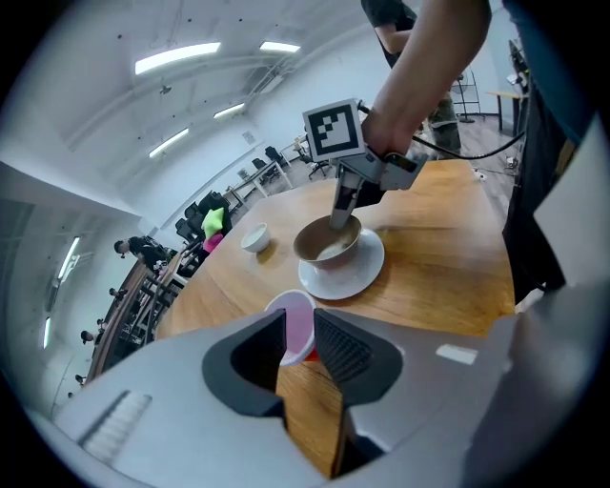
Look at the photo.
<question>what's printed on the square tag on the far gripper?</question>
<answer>Blocky black and white marker pattern</answer>
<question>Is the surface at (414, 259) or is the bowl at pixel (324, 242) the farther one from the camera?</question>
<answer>bowl at pixel (324, 242)</answer>
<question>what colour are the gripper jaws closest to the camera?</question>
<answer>The nearest gripper jaws are black.</answer>
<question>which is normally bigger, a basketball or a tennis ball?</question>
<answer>A basketball</answer>
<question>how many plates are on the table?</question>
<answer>There is one plate on the table.</answer>
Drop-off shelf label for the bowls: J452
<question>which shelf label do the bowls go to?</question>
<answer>The bowls go to shelf label J452.</answer>
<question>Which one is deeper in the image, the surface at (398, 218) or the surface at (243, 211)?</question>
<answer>surface at (243, 211)</answer>
